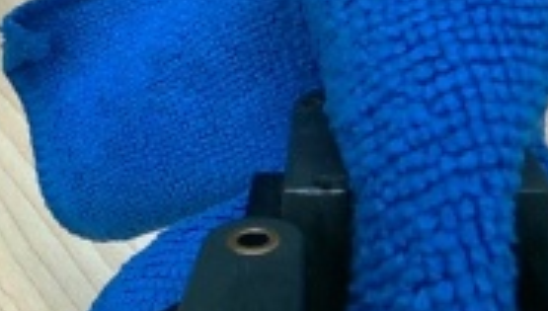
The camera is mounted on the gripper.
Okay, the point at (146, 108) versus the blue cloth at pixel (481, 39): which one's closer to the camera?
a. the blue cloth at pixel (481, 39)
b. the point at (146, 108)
a. the blue cloth at pixel (481, 39)
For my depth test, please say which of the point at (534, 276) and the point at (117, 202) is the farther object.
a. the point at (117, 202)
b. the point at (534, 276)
a. the point at (117, 202)
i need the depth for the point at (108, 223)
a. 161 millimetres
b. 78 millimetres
a. 161 millimetres
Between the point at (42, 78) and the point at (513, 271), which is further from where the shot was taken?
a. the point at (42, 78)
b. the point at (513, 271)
a. the point at (42, 78)
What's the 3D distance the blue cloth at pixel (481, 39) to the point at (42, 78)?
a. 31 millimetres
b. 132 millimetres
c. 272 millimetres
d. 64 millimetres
b. 132 millimetres
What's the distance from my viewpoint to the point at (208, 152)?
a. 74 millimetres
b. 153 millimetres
b. 153 millimetres
